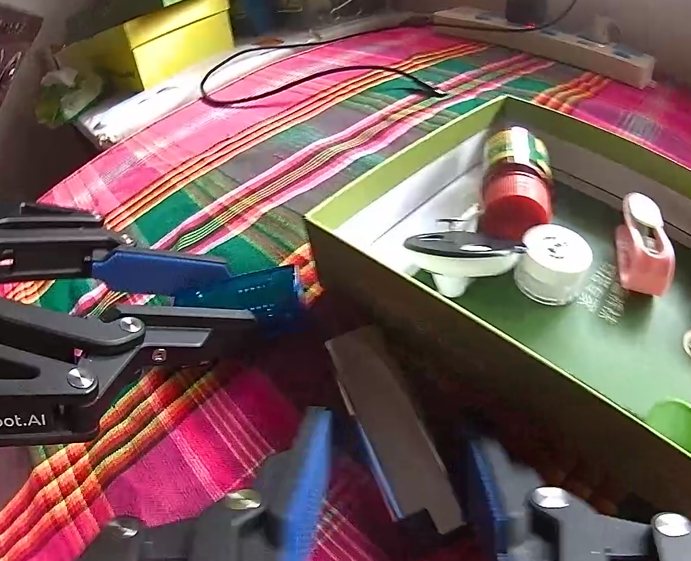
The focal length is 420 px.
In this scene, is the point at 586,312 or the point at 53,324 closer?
the point at 53,324

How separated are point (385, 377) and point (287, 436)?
38 millimetres

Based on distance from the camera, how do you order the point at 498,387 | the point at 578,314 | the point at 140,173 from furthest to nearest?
the point at 140,173 > the point at 578,314 > the point at 498,387

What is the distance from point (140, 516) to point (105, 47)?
0.553 metres

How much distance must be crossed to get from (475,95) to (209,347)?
10.33 inches

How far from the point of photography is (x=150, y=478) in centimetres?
12.2

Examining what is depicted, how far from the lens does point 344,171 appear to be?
22.7 centimetres

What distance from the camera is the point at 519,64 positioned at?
1.116 feet

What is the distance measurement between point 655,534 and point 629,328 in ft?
0.327

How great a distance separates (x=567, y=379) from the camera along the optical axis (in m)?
0.089

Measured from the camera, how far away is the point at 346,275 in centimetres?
14.3

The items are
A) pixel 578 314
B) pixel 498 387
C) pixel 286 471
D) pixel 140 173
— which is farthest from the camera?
pixel 140 173

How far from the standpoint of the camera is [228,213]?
217 mm

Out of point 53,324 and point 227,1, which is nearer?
point 53,324

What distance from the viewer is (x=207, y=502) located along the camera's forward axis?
0.115 m

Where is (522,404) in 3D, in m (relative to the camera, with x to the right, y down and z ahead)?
(0.050, 0.035, 0.108)

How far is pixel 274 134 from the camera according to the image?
0.275 m

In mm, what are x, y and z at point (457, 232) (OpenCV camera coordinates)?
(42, -19, 155)

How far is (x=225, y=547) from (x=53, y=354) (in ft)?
0.232

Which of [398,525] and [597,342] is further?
[597,342]

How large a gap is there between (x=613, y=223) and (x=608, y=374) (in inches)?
3.48

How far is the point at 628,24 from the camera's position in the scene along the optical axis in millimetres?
338

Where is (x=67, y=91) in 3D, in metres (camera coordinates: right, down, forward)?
(-0.379, -0.260, 0.427)
